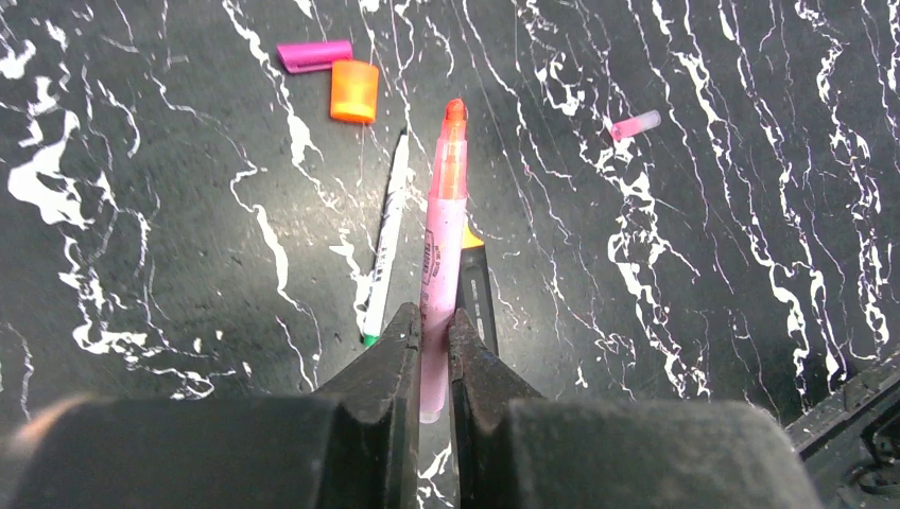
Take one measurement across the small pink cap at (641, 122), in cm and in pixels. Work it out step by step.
True size: about 4.2 cm
Edge pixels: (610, 134), (661, 116)
Size in pixels = sqrt((661 - 610)^2 + (134 - 116)^2) = 54 px
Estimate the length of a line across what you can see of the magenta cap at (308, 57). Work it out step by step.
True size: about 4.1 cm
Edge pixels: (281, 59), (353, 55)
Size in pixels = sqrt((353 - 281)^2 + (59 - 55)^2) = 72 px
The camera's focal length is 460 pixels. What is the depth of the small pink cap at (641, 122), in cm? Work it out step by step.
Depth = focal length * true size / size in pixels = 460 * 4.2 / 54 = 35.8 cm
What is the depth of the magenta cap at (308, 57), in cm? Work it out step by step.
Depth = focal length * true size / size in pixels = 460 * 4.1 / 72 = 26.2 cm
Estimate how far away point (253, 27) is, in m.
0.261
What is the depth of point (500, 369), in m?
0.092
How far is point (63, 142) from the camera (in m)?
0.228
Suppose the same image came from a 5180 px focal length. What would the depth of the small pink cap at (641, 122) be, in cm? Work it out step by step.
Depth = focal length * true size / size in pixels = 5180 * 4.2 / 54 = 402.9 cm
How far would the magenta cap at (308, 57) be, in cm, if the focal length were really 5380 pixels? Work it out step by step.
Depth = focal length * true size / size in pixels = 5380 * 4.1 / 72 = 306.4 cm
